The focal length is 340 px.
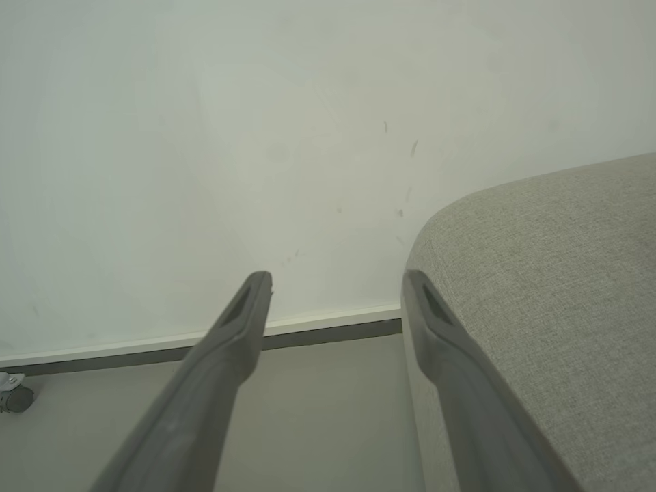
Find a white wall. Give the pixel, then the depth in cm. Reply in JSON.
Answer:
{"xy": [185, 137], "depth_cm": 48.7}

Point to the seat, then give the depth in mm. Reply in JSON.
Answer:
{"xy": [595, 287], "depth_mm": 174}

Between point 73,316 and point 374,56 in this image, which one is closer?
point 374,56

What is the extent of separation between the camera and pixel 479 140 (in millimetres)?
437

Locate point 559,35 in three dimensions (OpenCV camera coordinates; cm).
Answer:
(26.3, -23.9, 37.0)

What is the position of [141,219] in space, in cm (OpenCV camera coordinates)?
(-30.0, -4.3, 55.9)

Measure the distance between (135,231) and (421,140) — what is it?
0.474 metres

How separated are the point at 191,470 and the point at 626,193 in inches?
12.29

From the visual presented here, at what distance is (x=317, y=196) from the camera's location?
1.653 ft

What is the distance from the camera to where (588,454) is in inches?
4.57

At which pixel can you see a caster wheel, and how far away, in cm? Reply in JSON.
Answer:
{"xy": [15, 400], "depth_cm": 70.3}

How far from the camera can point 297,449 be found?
0.488 m

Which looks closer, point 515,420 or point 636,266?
point 515,420

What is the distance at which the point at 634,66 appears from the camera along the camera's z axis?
0.370 meters

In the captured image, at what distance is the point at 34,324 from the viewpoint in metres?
0.720

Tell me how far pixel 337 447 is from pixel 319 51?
1.760 ft

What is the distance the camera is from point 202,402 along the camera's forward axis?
0.070 m

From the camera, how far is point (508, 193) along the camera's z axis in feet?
0.986

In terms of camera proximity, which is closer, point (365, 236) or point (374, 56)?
point (374, 56)

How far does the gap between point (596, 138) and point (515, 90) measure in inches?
5.11
